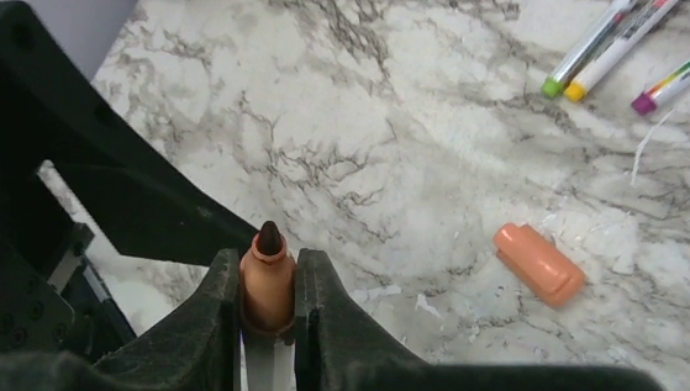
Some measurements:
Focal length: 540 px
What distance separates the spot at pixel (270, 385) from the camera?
14.8 centimeters

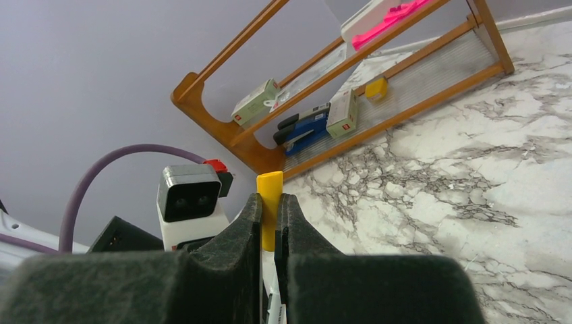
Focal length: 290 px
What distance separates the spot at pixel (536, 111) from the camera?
35.9 centimeters

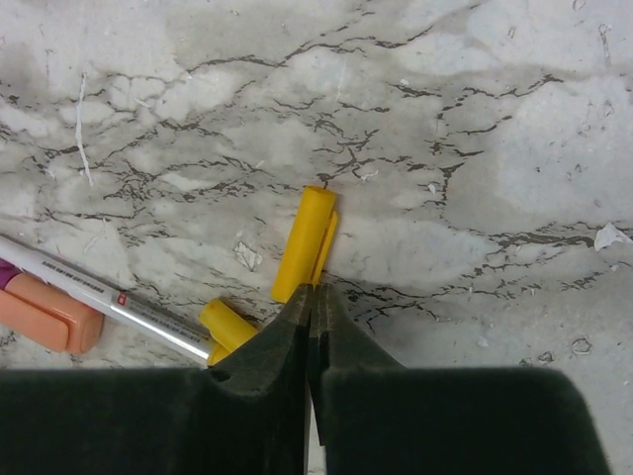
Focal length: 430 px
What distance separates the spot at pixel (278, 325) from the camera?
10.4 centimeters

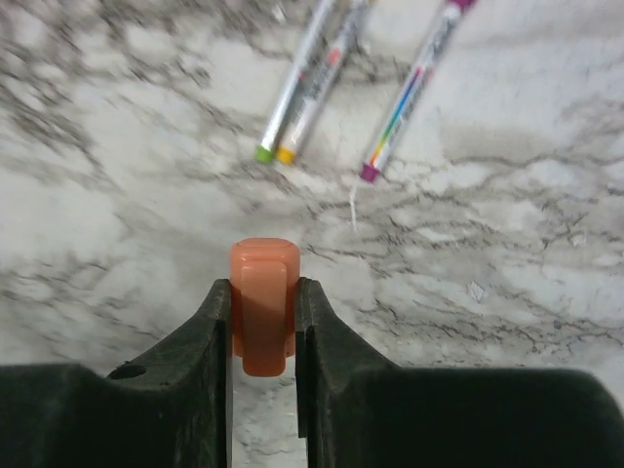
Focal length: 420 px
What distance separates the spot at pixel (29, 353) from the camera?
27.4 centimeters

